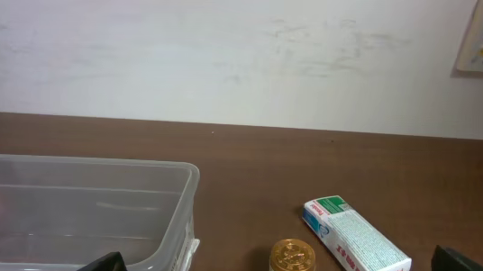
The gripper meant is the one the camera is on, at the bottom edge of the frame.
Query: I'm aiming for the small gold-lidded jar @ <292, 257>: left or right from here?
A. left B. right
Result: B. right
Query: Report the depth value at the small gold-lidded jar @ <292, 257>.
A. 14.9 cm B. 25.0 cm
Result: B. 25.0 cm
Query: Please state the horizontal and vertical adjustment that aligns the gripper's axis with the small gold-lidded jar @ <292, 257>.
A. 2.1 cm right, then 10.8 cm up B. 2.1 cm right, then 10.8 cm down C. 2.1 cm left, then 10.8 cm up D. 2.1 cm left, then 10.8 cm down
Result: B. 2.1 cm right, then 10.8 cm down
